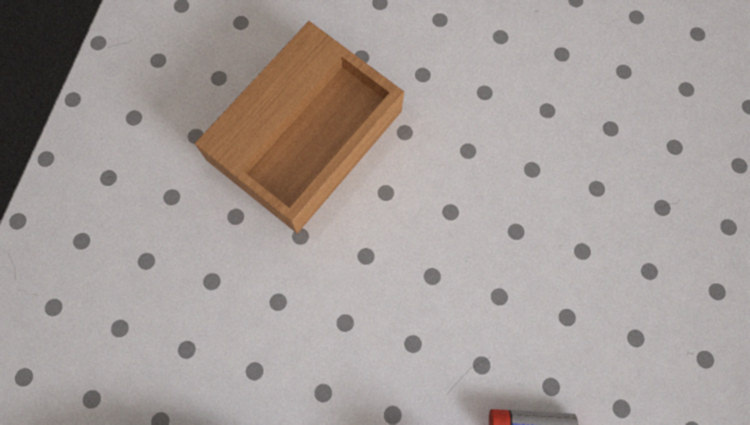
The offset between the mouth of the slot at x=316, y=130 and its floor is 0.6 inches.
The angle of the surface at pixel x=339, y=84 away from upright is 90°.
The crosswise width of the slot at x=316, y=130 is 1.5 inches.
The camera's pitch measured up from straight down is 14°.
